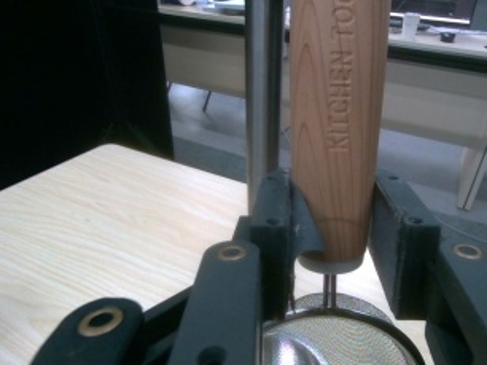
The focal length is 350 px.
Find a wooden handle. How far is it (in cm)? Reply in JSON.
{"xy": [338, 10], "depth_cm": 8.0}
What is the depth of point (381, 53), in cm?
8.5
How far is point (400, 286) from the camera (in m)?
0.079
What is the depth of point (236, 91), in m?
1.831
